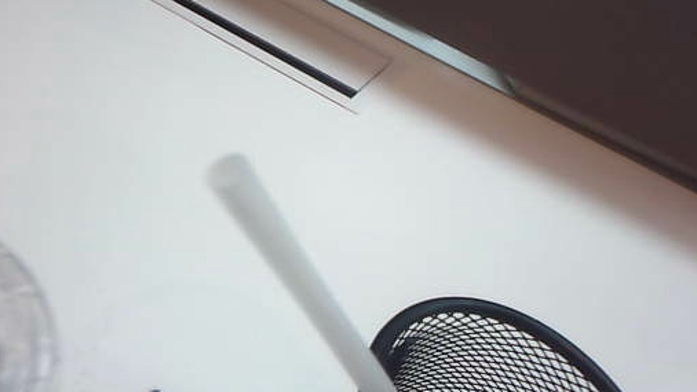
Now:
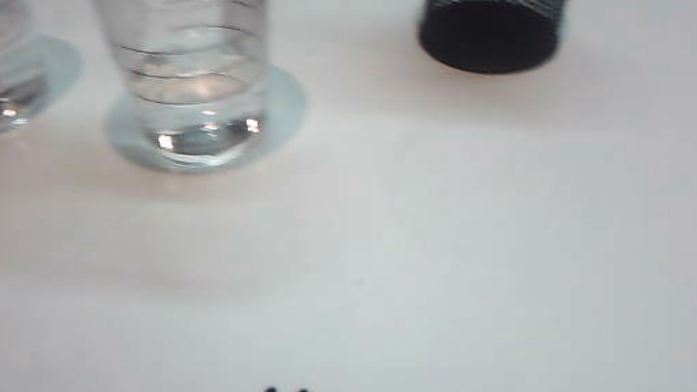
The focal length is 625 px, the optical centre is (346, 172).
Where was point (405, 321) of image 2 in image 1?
out of view
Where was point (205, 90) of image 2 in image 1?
out of view
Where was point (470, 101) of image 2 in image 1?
out of view
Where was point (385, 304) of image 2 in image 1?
out of view
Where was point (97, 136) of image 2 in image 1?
out of view
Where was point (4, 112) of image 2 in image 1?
out of view
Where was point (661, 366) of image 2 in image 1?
out of view
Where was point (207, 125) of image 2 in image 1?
out of view
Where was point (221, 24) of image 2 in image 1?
out of view
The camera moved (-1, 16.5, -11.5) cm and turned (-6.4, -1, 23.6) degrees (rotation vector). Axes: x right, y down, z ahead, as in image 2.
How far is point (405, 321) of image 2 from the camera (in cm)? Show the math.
Same point in image 1: out of view, so can't triangulate
Estimated depth ~ 23.0 cm
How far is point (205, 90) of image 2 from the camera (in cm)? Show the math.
Same point in image 1: out of view, so can't triangulate
Estimated depth ~ 26.3 cm
